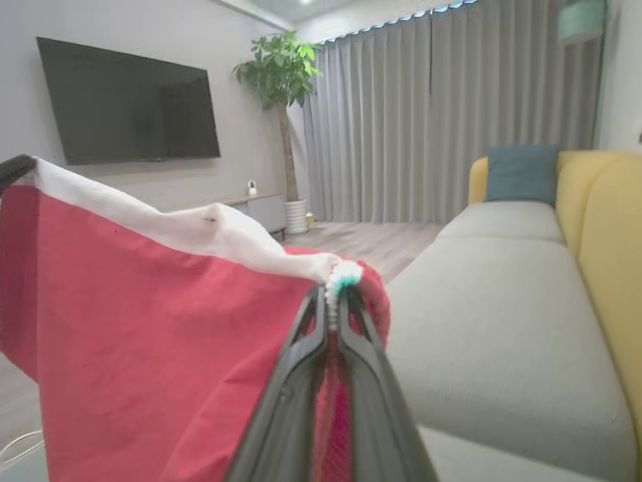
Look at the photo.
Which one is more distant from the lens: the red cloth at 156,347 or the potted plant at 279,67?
The potted plant.
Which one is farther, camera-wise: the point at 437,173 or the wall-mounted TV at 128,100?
The point at 437,173.
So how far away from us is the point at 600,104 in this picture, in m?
2.68 m.
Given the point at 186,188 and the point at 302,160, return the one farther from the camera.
The point at 302,160.
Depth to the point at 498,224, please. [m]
1.66 m.
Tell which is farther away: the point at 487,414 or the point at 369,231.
The point at 369,231.
